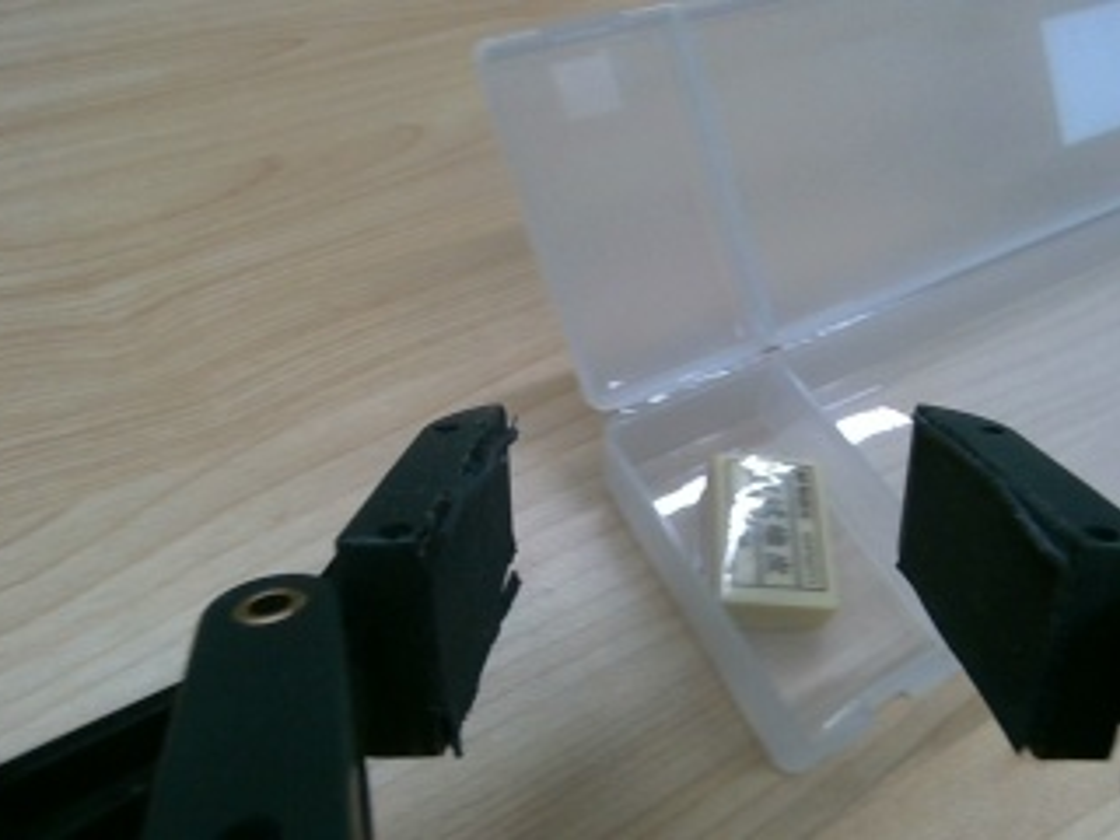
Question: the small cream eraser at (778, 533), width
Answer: 2.1 cm.

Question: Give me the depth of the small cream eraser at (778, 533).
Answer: 14.5 cm.

